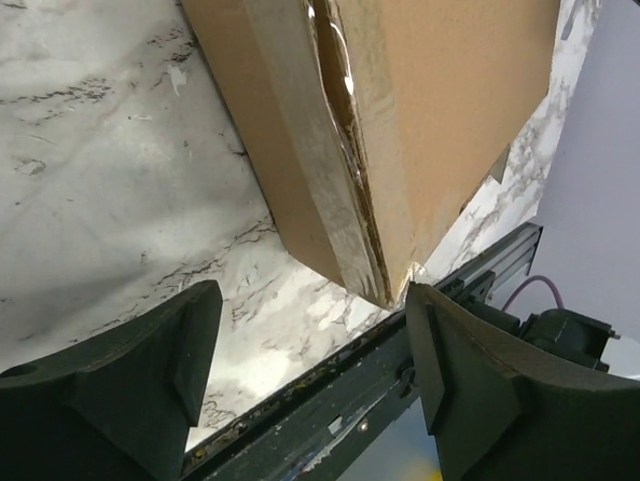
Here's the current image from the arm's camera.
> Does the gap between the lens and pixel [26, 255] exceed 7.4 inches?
No.
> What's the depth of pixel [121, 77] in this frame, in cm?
Somewhere near 12.8 centimetres.
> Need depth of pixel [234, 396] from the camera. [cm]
Around 22.6 centimetres.
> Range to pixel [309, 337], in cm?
About 26.4 centimetres from the camera.
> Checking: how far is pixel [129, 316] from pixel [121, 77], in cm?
I get 8.5 centimetres.
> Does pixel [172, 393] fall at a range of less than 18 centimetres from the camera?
Yes.
